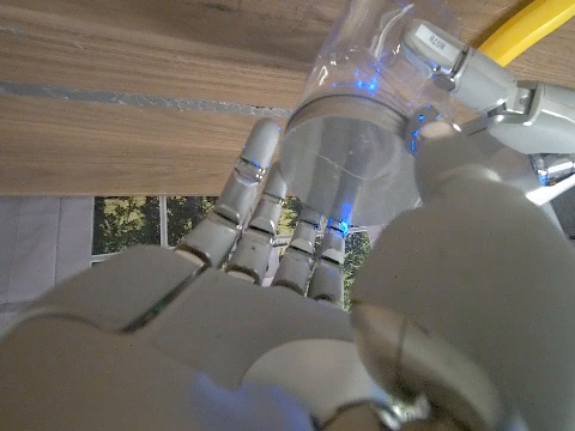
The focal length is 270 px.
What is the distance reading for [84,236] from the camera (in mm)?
524

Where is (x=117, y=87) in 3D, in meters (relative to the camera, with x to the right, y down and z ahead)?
(-0.184, -0.130, 0.327)

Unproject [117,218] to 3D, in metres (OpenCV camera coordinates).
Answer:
(-0.312, 0.007, 0.546)

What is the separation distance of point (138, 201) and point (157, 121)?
0.24 meters

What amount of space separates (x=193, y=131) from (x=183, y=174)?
0.378 feet

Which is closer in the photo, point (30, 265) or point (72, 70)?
point (72, 70)

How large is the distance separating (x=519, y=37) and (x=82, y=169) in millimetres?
602

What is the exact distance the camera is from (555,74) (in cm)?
32.6

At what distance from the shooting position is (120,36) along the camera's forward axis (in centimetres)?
27.5

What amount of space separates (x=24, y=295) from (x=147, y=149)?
30.1cm

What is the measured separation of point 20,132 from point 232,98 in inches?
10.62

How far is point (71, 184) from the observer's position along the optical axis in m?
0.50

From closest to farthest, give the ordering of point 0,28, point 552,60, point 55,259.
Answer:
point 0,28
point 552,60
point 55,259

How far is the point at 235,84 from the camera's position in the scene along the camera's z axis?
0.33 m

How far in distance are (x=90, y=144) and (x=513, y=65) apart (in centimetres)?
56.8

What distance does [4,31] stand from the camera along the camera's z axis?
0.27m

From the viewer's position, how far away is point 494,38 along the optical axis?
0.889 feet

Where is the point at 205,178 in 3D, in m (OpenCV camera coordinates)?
(-0.144, -0.060, 0.508)

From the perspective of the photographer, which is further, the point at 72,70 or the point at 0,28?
the point at 72,70

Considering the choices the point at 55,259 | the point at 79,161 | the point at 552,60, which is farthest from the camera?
the point at 55,259

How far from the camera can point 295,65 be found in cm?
30.6

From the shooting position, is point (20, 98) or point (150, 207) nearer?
point (20, 98)

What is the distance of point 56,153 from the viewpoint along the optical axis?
1.398ft
